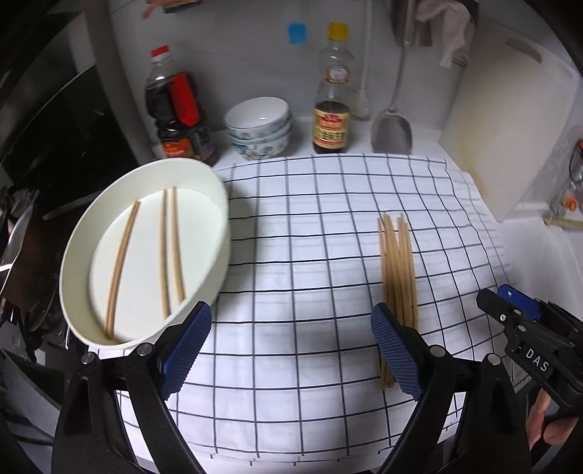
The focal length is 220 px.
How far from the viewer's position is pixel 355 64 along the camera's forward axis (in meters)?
0.314

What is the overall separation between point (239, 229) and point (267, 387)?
21.4 centimetres

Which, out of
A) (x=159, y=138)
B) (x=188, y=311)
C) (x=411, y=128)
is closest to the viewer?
(x=188, y=311)

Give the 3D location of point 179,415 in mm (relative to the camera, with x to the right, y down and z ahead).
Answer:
(-128, 197, 176)

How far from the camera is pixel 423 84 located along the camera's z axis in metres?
0.336

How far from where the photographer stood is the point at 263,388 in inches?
7.97

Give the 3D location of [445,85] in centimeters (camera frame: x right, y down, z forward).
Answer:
(35.4, -36.3, 32.4)

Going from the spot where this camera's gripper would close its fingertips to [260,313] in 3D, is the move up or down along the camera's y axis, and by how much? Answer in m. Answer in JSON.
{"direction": "down", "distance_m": 0.047}

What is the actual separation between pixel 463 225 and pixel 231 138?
0.435 m

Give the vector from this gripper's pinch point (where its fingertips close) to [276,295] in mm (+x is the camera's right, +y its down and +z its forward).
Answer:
(-18, 28, 133)

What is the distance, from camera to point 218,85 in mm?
341

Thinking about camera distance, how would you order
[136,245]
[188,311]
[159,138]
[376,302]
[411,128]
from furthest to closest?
[411,128], [159,138], [136,245], [376,302], [188,311]

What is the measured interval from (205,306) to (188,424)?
0.198 metres

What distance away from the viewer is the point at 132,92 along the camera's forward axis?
0.971ft

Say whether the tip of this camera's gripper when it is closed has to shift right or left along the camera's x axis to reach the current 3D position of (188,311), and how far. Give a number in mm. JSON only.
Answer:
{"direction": "left", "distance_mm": 94}

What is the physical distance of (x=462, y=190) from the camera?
350 mm

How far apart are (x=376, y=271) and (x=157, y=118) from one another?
0.421 metres

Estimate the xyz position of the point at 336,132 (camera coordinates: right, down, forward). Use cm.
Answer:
(8.0, -19.7, 35.6)

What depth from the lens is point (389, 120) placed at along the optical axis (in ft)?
1.152

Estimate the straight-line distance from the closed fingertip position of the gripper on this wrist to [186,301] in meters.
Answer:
0.103

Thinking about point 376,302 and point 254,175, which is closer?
point 376,302

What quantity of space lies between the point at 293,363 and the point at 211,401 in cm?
10.4

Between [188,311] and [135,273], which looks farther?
[135,273]

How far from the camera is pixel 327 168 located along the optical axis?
1.192ft

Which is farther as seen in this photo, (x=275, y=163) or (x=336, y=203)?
(x=275, y=163)

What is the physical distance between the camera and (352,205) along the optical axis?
1.108ft

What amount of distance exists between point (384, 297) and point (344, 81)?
32.6 cm
